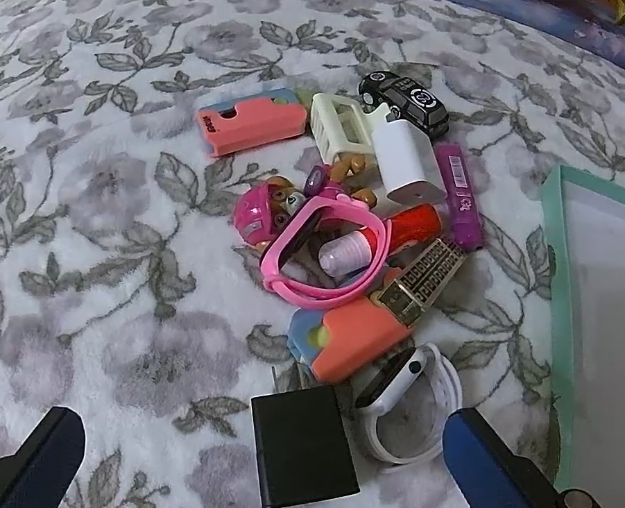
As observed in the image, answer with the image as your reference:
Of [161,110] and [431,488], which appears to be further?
[161,110]

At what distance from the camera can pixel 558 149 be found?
0.31 meters

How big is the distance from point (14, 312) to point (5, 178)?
4.60 inches

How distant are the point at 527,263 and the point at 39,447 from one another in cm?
27.1

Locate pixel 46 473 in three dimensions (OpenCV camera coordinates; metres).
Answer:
(-0.060, 0.049, 0.073)

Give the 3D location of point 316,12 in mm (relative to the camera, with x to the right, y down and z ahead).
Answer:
(10, -240, 376)

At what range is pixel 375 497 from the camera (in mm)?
181

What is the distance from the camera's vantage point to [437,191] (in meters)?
0.24

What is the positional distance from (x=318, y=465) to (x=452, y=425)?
79 mm

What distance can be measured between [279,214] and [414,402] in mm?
120

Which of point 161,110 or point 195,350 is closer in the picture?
point 195,350

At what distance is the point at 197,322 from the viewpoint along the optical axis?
8.57 inches

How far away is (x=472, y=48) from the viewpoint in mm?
365

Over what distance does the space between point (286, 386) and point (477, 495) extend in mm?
131

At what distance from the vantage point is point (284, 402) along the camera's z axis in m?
0.18

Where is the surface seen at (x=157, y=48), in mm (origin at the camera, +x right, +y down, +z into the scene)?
(-135, -190, 337)

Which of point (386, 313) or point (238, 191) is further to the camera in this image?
point (238, 191)

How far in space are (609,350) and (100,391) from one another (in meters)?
0.31

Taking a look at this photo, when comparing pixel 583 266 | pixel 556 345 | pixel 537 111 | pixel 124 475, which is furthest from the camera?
pixel 537 111

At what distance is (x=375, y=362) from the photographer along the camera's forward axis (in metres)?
0.21

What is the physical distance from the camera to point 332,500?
179 mm

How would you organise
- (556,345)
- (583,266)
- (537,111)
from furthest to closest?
(537,111)
(583,266)
(556,345)

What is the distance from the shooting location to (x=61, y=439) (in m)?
0.08
